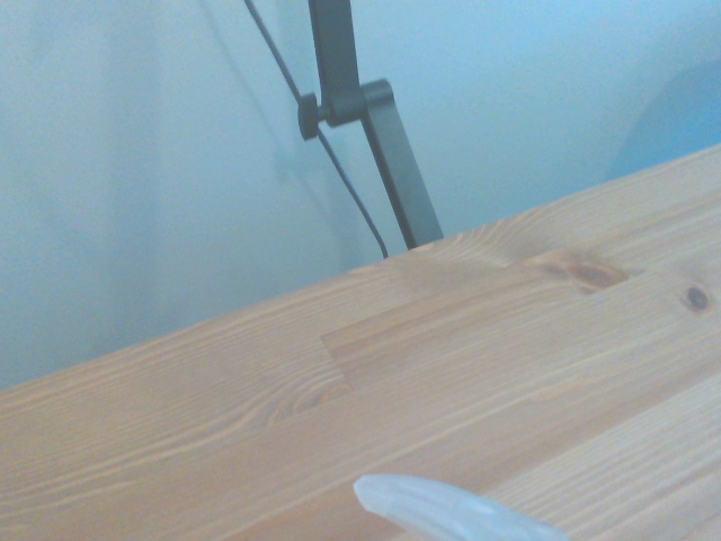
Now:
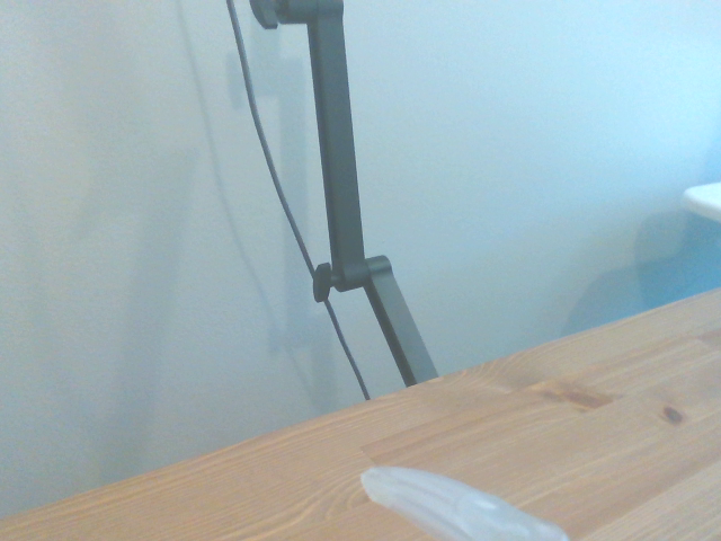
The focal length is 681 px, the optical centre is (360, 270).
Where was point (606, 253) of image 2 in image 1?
[683, 50]
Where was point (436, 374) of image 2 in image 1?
[439, 226]
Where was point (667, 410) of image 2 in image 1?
[692, 292]
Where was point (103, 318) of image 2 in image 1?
[84, 150]
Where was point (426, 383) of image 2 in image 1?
[411, 252]
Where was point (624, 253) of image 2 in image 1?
[706, 49]
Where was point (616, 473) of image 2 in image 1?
[607, 377]
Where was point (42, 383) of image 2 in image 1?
[32, 218]
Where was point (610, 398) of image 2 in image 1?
[625, 274]
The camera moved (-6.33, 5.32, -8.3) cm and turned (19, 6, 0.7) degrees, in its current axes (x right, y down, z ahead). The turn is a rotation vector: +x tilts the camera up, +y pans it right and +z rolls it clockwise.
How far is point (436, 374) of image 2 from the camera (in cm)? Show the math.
Match in image 1: (439, 226)
Lens distortion: small
Without the rotation = (439, 226) rotated by (-19, -6, -0.7) degrees = (369, 456)
Disparity in y = 456 - 374 = 82 px
Pixels from centre = 456 - 270 = 186 px
Depth = (focal length * move down - pixels from centre * move ahead) / disparity = (681 * 5.32 - 186 * (-8.3)) / 82 = (3622.92 - (-1543.8)) / 82 = 5166.72 / 82 = 63.0 cm
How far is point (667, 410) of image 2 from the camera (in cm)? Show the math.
Match in image 1: (692, 292)
Lens distortion: small
Without the rotation = (692, 292) rotated by (-19, -6, -0.7) degrees = (627, 519)
Disparity in y = 519 - 410 = 109 px
Pixels from centre = 519 - 270 = 249 px
Depth = (focal length * move down - pixels from centre * move ahead) / disparity = (681 * 5.32 - 249 * (-8.3)) / 109 = (3622.92 - (-2066.7)) / 109 = 5689.62 / 109 = 52.2 cm
